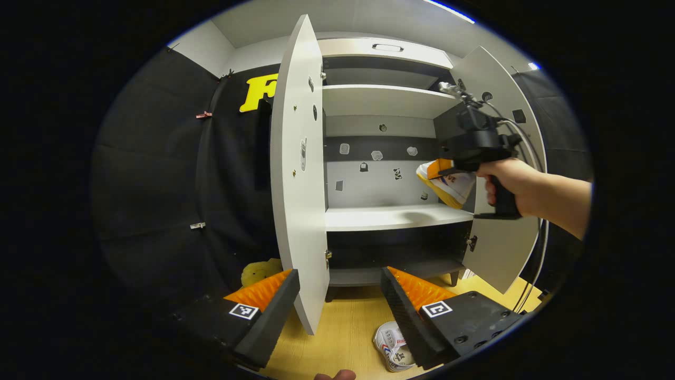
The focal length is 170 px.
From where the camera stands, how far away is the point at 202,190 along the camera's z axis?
72.4cm

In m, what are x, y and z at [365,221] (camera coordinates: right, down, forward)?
(0.077, 0.093, 0.462)

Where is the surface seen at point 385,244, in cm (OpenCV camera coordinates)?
(20.8, 25.8, 68.6)

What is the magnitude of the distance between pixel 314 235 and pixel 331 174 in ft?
1.449

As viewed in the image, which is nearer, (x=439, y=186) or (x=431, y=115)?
(x=439, y=186)

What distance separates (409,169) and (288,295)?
2.282ft

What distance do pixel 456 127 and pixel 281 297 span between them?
2.320 feet

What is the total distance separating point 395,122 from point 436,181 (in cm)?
46.1

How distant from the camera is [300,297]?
7.42 inches

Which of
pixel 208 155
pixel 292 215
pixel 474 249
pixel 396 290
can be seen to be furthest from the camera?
pixel 208 155

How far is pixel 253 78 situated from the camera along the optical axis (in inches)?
29.33

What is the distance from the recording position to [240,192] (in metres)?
0.816

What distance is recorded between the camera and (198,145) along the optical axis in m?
0.681

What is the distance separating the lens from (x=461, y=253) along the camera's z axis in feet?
1.440

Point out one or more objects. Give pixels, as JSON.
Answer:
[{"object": "wood floor", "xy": [348, 338]}]

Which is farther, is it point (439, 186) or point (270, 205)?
point (270, 205)

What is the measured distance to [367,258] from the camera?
0.577 metres

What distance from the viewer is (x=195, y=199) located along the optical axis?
2.282 feet
